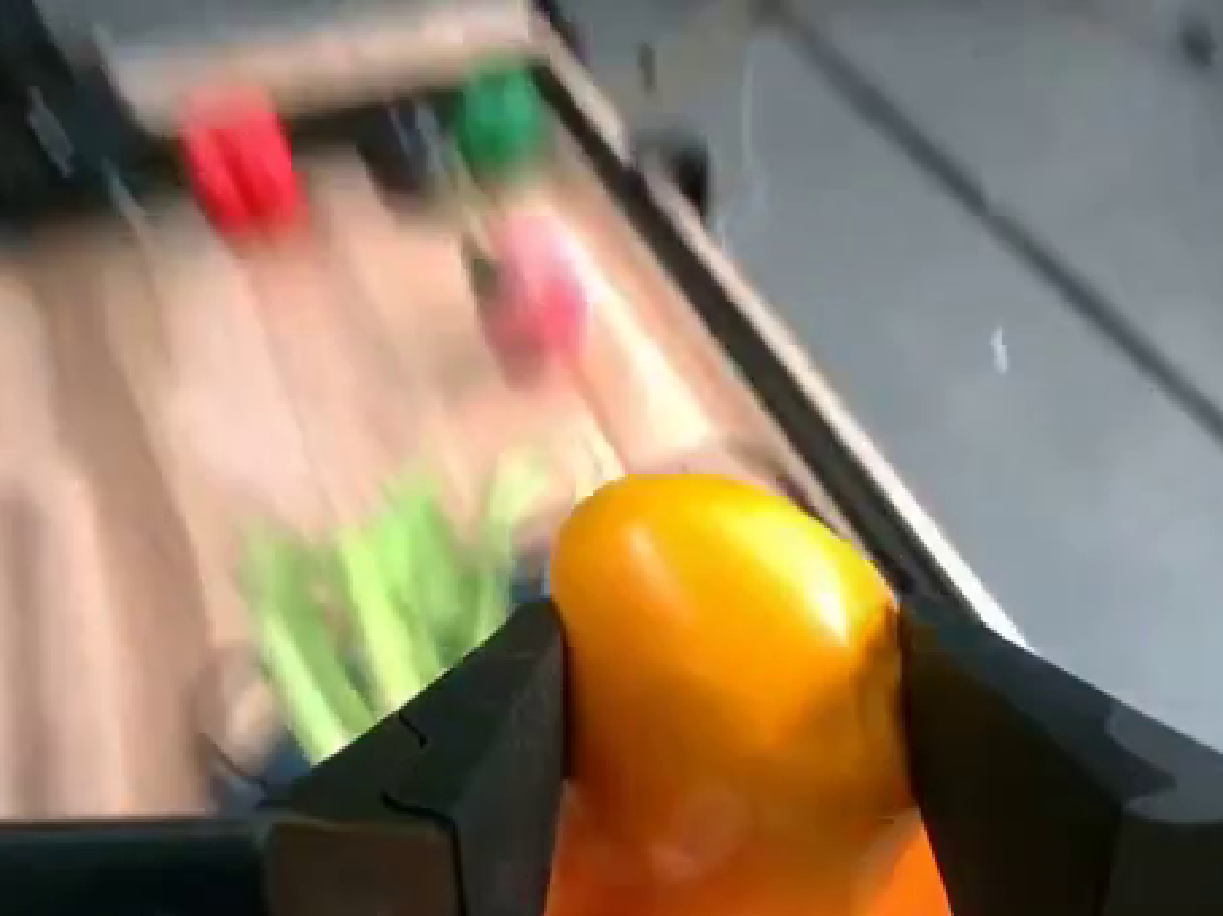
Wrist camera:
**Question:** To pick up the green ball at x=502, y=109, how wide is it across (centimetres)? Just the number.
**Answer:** 6.4

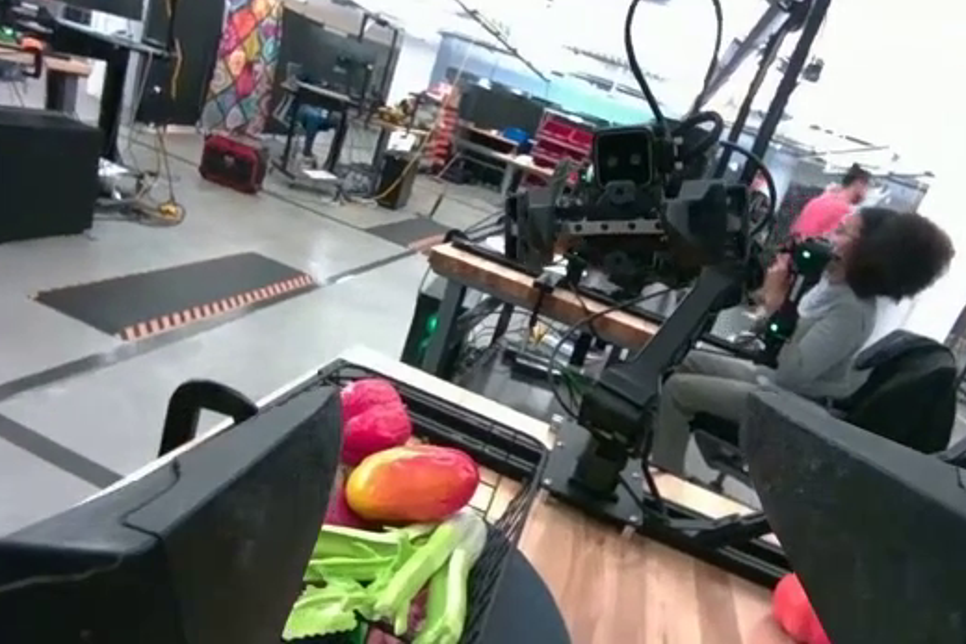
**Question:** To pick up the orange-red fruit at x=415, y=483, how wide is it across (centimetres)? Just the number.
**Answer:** 6.0

